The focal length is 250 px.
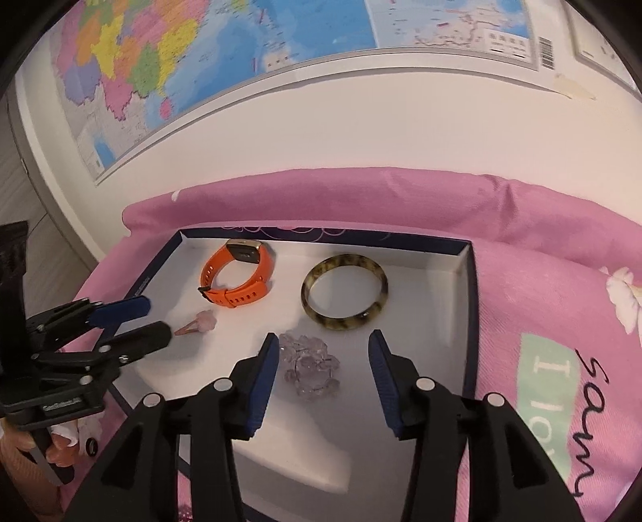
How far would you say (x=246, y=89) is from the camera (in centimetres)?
18.7

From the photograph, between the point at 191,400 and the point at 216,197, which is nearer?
the point at 191,400

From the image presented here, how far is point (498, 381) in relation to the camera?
10.6cm

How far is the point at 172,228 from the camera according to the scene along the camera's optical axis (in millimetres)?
372

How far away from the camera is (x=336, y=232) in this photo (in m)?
0.179

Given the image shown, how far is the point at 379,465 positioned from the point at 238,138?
319 millimetres

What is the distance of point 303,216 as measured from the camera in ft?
0.846

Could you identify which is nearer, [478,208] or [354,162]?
[478,208]

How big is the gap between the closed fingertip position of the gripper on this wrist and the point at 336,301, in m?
0.047

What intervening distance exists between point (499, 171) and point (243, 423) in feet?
0.817

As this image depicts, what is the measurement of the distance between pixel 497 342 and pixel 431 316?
4.8 cm

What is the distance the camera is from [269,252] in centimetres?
21.5

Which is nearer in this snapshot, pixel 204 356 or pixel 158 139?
pixel 204 356

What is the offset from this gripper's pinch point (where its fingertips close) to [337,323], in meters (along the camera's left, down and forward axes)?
(-0.008, -0.008, 0.023)

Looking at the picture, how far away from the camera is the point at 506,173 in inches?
6.28

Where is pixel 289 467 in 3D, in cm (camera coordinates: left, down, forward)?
(1.8, 10.4, 10.5)

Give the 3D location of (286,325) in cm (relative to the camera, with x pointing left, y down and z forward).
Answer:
(2.5, 3.3, 16.9)

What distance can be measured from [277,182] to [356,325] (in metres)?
0.180

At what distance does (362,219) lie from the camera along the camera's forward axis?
23.4cm

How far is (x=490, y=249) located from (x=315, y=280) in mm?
136

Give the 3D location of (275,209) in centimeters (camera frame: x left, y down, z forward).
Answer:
(5.4, -7.7, 26.8)

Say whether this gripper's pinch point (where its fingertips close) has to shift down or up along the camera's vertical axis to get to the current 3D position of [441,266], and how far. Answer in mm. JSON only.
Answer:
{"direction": "up", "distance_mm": 45}

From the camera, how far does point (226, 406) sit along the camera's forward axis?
68mm

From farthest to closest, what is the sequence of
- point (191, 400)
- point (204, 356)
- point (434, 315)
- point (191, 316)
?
1. point (191, 316)
2. point (204, 356)
3. point (434, 315)
4. point (191, 400)

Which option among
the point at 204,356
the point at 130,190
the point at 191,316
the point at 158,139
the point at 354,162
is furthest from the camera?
the point at 130,190

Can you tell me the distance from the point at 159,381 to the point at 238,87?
0.943ft

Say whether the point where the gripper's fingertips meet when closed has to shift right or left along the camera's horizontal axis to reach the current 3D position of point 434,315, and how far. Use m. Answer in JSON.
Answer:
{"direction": "right", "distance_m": 0.071}
